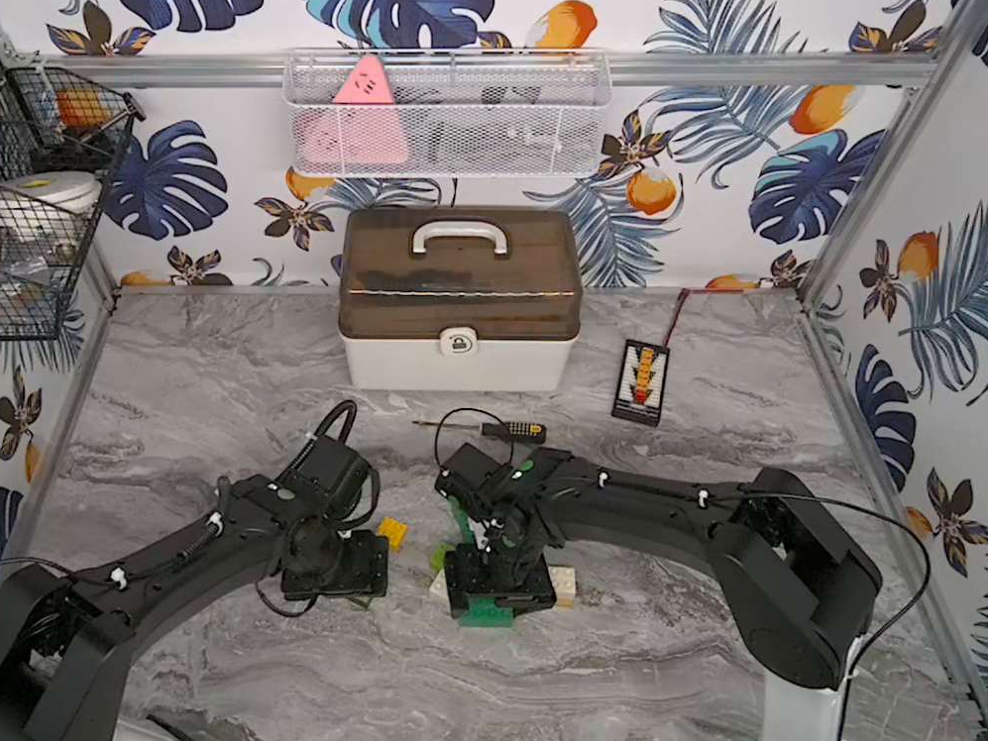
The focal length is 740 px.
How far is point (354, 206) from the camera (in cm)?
114.6
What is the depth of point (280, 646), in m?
0.87
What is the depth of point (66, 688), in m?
0.43
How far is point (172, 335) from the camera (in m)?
1.18
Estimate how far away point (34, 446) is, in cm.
106.1
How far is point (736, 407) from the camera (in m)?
1.09
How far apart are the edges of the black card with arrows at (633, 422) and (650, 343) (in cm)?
13.6
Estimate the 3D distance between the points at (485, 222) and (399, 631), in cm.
54.5
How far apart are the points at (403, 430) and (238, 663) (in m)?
0.38
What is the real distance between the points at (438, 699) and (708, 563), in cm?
44.9
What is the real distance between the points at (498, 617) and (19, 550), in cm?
64.6
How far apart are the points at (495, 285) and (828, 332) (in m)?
0.62
